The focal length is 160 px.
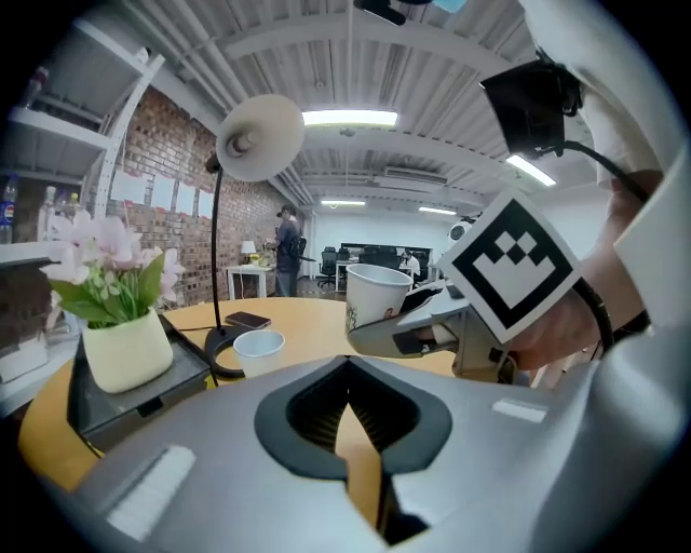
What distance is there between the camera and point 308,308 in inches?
24.61

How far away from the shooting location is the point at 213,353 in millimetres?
253

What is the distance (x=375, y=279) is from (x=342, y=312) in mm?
414

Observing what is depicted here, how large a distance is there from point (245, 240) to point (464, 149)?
3969 mm

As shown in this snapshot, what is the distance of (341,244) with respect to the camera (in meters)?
4.656

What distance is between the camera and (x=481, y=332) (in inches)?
3.20

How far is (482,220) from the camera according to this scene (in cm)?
6.6

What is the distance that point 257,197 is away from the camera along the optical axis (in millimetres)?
2455

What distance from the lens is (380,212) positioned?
4482 mm

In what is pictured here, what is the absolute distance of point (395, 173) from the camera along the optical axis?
9.413 feet

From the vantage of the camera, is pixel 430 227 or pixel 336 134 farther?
pixel 430 227

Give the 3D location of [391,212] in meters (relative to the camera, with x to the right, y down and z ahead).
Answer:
(1.389, -1.827, 4.474)

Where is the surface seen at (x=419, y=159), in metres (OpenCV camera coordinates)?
(1.482, -2.265, 2.623)

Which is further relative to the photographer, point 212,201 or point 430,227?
point 430,227

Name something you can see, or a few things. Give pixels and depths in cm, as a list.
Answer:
- phone [249, 321]: 43.3 cm
- held cup [377, 295]: 14.9 cm

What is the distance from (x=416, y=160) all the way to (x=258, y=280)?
12.270 ft

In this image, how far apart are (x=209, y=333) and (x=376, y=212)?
4771mm

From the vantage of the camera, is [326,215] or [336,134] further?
[326,215]
